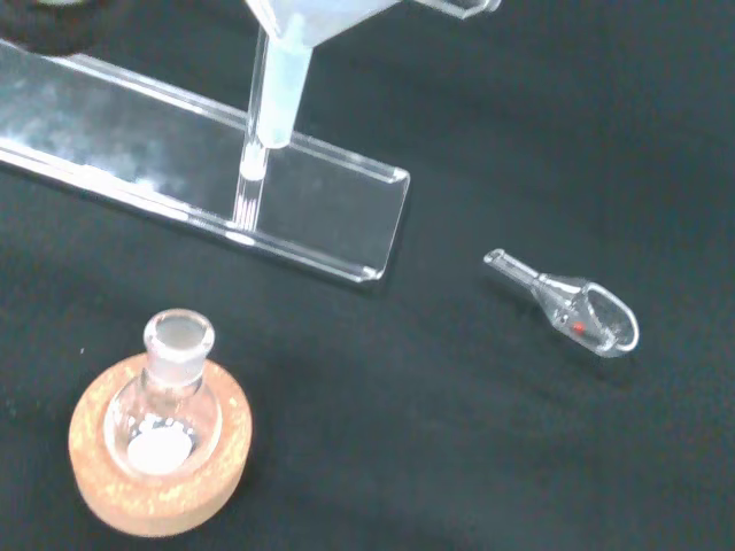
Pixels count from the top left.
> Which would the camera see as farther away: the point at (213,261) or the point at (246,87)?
The point at (246,87)
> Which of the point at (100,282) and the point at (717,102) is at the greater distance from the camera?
The point at (717,102)
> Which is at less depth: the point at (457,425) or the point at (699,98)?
The point at (457,425)
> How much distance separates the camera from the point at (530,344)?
43.2 cm
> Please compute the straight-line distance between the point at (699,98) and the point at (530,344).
35.6 cm
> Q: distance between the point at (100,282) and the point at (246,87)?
19.1 cm
